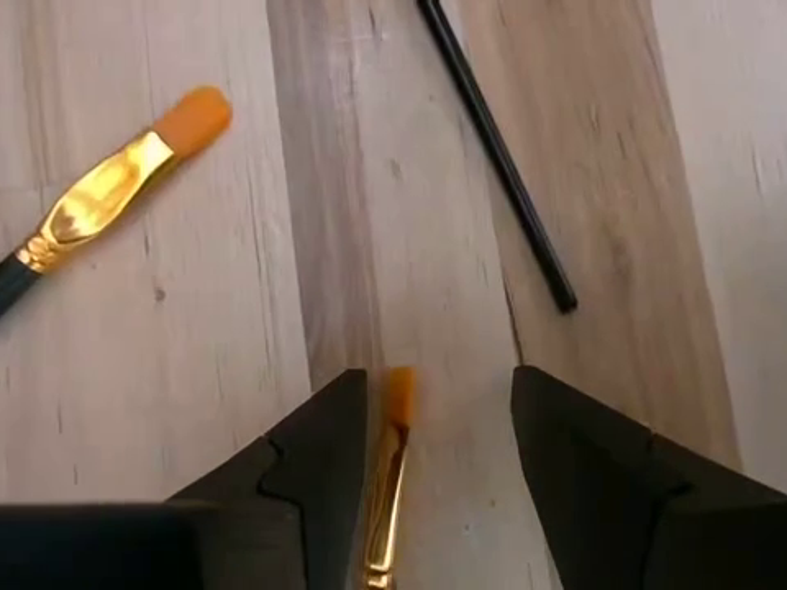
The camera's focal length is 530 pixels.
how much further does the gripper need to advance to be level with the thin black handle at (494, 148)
Approximately 2.8 cm
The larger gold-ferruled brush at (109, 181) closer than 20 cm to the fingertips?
Yes
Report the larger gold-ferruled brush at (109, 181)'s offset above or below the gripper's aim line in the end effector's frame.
Up 3.8 cm
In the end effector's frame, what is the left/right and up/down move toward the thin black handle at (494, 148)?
Right 1.1 cm; up 4.5 cm
